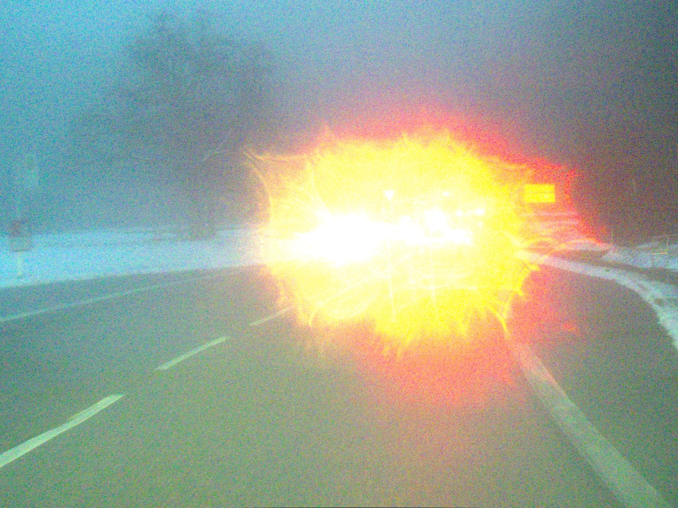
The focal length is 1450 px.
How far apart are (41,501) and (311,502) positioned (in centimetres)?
143

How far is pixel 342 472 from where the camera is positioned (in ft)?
28.5

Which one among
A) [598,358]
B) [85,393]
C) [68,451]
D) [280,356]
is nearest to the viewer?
[68,451]

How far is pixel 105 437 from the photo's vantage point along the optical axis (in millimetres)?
9818

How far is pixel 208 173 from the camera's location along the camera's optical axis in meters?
62.2

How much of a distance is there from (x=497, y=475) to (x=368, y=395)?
13.0 feet

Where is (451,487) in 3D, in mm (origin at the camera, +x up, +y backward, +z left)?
(-1341, -8409, -652)

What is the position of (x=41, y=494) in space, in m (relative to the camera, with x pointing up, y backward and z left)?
(-1.29, -7.83, 1.60)

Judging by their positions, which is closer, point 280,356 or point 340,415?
point 340,415

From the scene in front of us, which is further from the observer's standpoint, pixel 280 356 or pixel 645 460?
pixel 280 356

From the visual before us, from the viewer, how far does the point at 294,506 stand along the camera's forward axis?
7788mm

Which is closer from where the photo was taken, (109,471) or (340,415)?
(109,471)

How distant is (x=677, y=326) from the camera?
71.7 feet

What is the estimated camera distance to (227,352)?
52.0 feet

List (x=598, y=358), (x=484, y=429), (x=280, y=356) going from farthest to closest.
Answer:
(x=598, y=358) > (x=280, y=356) > (x=484, y=429)

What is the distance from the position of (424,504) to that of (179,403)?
3987 millimetres

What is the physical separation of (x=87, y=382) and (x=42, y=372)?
97 cm

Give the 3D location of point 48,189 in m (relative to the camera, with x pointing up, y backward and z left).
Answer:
(1.49, -34.04, 6.80)

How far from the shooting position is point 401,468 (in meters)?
8.92

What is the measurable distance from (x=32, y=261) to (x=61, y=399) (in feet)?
75.0

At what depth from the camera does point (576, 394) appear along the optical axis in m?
13.2

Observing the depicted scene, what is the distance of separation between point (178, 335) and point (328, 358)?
3.06 metres

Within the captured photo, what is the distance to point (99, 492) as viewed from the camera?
311 inches
